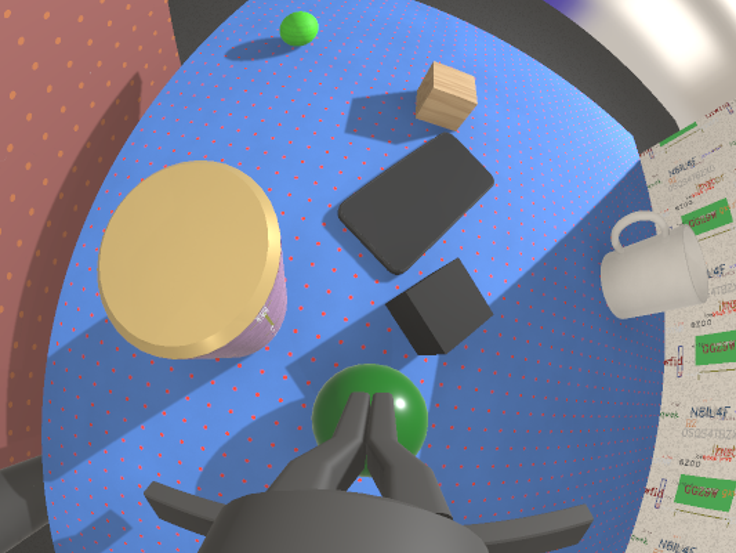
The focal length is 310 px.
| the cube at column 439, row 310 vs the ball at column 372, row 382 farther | The cube. |
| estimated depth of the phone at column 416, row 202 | 23.7 centimeters. |
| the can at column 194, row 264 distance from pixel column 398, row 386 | 11.1 centimeters. |
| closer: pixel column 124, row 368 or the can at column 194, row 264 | The can at column 194, row 264. |
